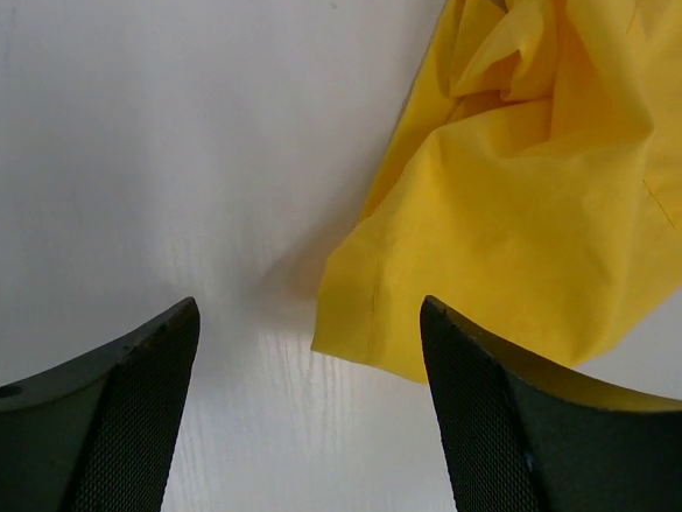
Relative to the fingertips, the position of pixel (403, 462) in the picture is lower.
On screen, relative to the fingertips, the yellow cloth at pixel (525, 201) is higher.
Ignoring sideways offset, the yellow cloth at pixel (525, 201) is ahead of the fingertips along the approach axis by 0.042 metres.
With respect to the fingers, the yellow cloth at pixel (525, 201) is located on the right.
